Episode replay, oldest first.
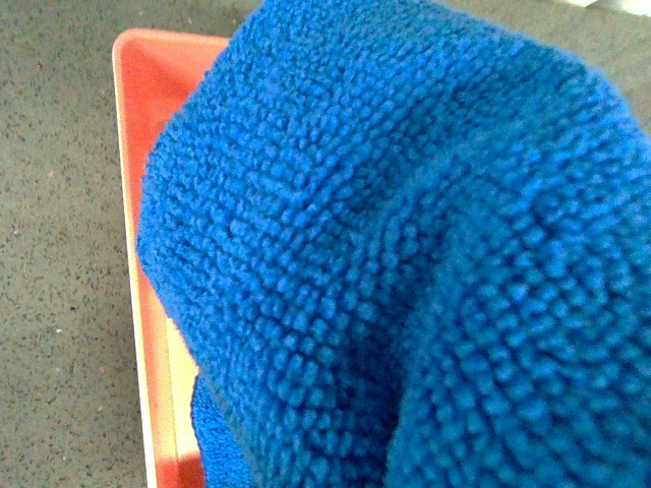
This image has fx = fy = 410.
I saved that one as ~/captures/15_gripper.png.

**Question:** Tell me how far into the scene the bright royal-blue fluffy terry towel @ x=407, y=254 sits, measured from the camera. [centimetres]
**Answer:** Around 6.0cm

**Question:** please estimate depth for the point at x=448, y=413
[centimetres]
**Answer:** Around 4.7cm

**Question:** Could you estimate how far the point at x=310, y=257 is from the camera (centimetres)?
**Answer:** Around 6.3cm

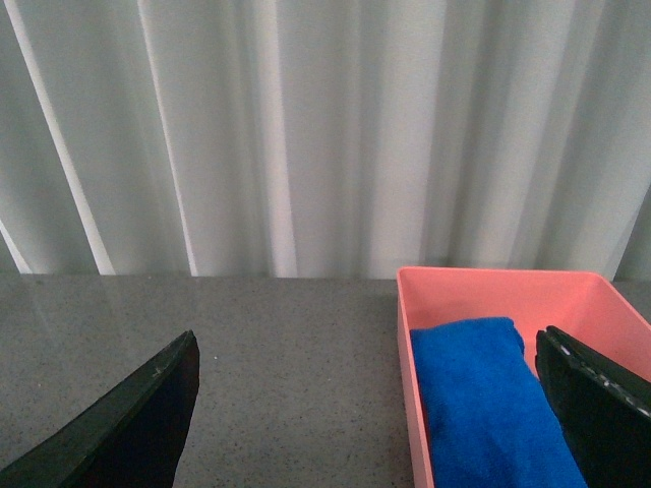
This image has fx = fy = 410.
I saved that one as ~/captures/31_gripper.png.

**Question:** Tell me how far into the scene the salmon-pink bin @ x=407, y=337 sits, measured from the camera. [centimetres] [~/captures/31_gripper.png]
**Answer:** Around 39.1cm

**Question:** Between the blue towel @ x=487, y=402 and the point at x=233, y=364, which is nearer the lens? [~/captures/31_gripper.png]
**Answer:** The blue towel @ x=487, y=402

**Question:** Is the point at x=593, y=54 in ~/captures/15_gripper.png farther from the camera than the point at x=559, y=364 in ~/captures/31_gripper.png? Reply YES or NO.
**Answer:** YES

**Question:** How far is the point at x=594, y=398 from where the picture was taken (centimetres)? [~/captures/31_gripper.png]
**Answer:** Around 8.0cm

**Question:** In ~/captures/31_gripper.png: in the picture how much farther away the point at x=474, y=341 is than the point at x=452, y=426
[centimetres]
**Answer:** Around 5.1cm

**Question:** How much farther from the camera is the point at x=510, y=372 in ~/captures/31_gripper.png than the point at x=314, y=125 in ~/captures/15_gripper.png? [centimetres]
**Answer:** 29.3cm

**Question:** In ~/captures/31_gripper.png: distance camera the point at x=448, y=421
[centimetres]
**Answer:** Around 34.5cm

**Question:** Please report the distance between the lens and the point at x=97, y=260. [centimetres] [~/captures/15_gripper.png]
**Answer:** Around 27.1cm

